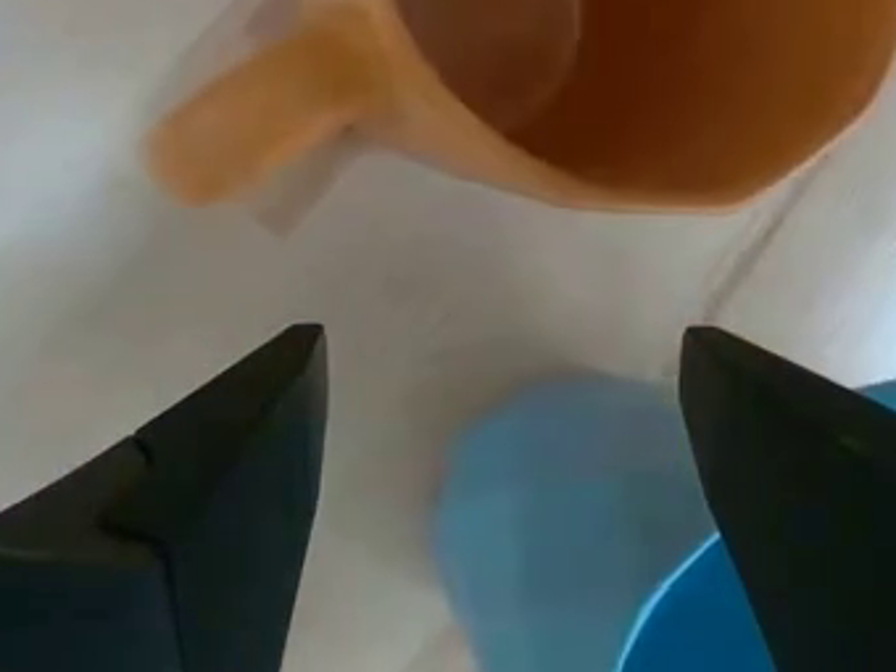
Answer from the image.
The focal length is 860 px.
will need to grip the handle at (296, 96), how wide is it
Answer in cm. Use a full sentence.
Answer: The true width of the handle at (296, 96) is 1.4 cm.
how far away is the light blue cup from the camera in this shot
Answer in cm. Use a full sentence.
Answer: The z-distance from the camera to the light blue cup is 12.7 cm.
